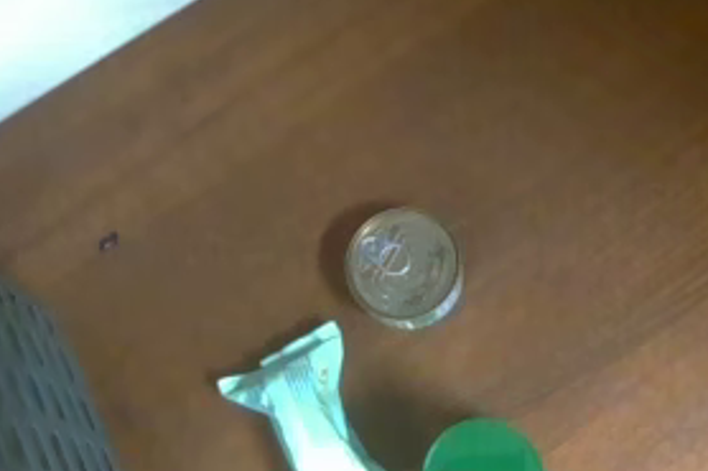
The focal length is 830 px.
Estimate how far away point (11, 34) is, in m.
0.595
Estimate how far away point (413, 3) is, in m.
0.654
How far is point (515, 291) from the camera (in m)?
0.555
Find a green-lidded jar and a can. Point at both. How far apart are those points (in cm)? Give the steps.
Green-lidded jar: at (485, 469), depth ≈ 43.6 cm
Can: at (406, 266), depth ≈ 53.8 cm
Gap across the image ≈ 10.3 cm
Depth gap = 53.8 − 43.6 = 10.2 cm
Distance = √(gap across the image² + depth gap²) = √(10.3² + 10.2²) = 14.5 cm
